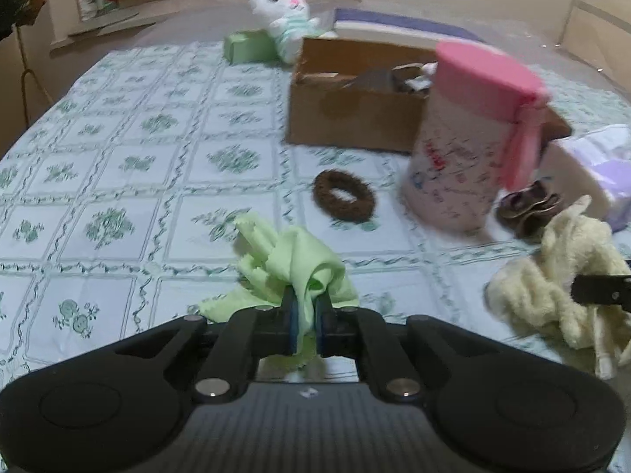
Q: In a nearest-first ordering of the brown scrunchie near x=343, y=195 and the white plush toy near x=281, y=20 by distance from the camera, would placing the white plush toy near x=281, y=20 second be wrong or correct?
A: correct
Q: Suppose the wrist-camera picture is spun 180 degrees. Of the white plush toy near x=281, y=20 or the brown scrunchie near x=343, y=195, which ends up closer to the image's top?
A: the brown scrunchie
